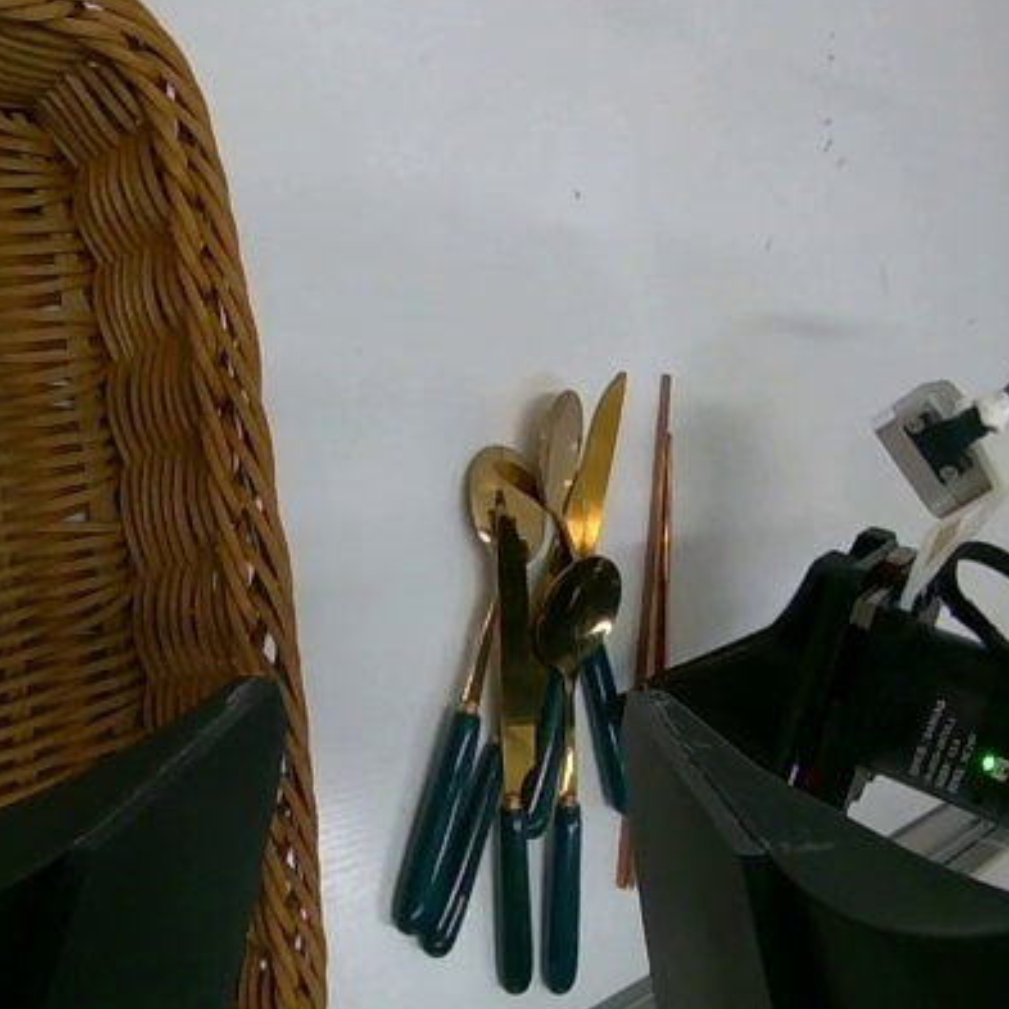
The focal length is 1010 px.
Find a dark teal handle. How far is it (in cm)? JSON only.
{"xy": [442, 802], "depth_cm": 36.4}
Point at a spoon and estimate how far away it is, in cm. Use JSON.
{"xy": [584, 596], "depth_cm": 38.0}
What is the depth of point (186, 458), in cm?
25.5
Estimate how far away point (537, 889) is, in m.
0.415
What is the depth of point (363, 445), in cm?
34.3
